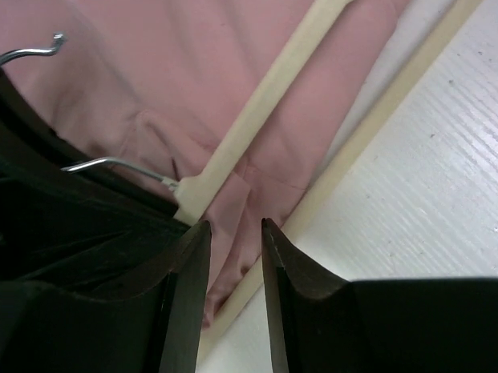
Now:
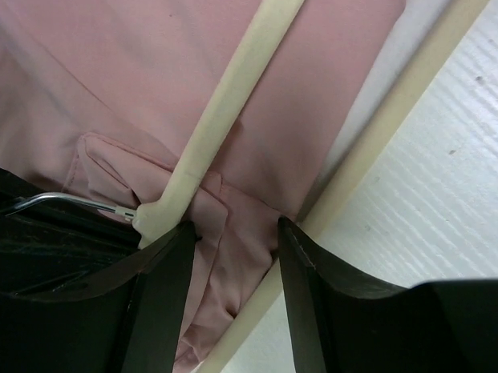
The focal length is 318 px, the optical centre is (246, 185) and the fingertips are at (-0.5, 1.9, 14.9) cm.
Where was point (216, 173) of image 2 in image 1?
[245, 156]
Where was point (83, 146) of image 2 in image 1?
[140, 121]
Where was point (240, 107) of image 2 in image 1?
[279, 98]
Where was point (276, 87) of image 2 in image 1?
[304, 84]
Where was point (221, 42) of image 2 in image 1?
[262, 47]
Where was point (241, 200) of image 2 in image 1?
[262, 179]
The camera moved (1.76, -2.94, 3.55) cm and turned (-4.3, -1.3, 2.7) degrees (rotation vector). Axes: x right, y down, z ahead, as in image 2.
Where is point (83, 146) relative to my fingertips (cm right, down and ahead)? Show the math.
In image 1: (140, 121)
Lens distortion: small
Corrected for the turn = (140, 121) rotated by (4.3, 1.3, -2.7) degrees = (143, 101)
Shift in x = 143 − 83 = 60 px
Pixels from centre = 143 − 246 = -103 px
Depth = (focal length × move right − pixels from centre × move ahead) / shift = (318 × 1.76 − (-103) × 3.55) / 60 = (559.68 − (-365.65)) / 60 = 925.33 / 60 = 15.4 cm
Right of the camera = (x − centre x) × depth / focal length = (83 − 246) × 15.4 / 318 = -7.9 cm
Down from the camera = (y − centre y) × depth / focal length = (146 − 185) × 15.4 / 318 = -1.9 cm
From the fingertips = (right, down, depth) − fingertips = (-7.9, -1.9, 15.4) − (-0.5, 1.9, 14.9) = (-7.4, -3.8, 0.5) cm
Would closing now pinch that exact spot? no
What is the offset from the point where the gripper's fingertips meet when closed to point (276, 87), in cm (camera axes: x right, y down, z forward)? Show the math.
In image 1: (304, 84)
Lens distortion: small
Corrected for the turn = (304, 84) rotated by (4.3, 1.3, -2.7) degrees = (308, 54)
Shift in y = 54 − 87 = -33 px
Pixels from centre = 54 − 185 = -131 px
Depth = (focal length × move down − pixels from centre × move ahead) / shift = (318 × (-2.94) − (-131) × 3.55) / (-33) = (-934.92 − (-465.05)) / (-33) = -469.87 / (-33) = 14.2 cm
Right of the camera = (x − centre x) × depth / focal length = (276 − 246) × 14.2 / 318 = 1.3 cm
Down from the camera = (y − centre y) × depth / focal length = (87 − 185) × 14.2 / 318 = -4.4 cm
From the fingertips = (right, down, depth) − fingertips = (1.3, -4.4, 14.2) − (-0.5, 1.9, 14.9) = (1.8, -6.3, -0.7) cm
Would closing now pinch that exact spot? no
